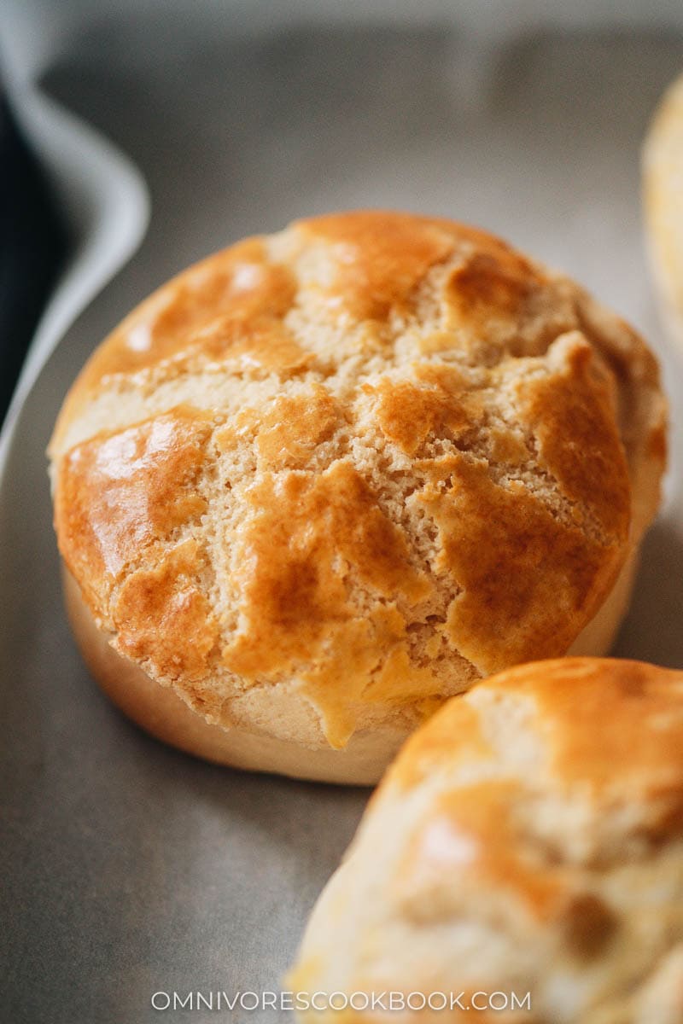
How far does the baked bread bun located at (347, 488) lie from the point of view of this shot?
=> about 8.6 inches
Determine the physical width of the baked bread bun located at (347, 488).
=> about 3.7 inches
